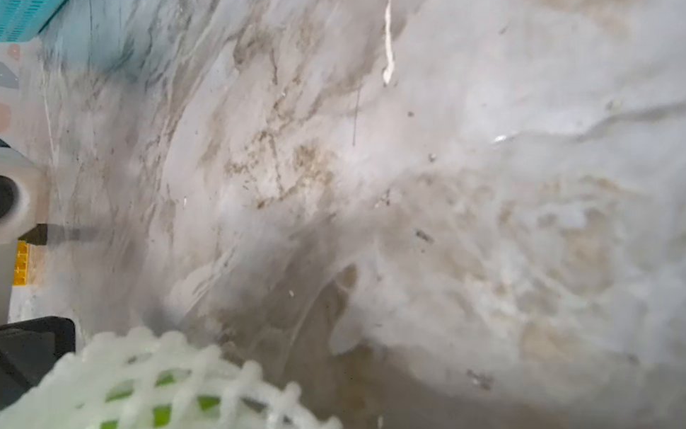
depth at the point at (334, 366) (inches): 4.5
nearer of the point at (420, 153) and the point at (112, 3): point at (420, 153)
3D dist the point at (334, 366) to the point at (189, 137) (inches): 4.2
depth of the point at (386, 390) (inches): 4.0
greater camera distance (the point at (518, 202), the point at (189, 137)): point at (189, 137)
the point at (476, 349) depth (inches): 3.3
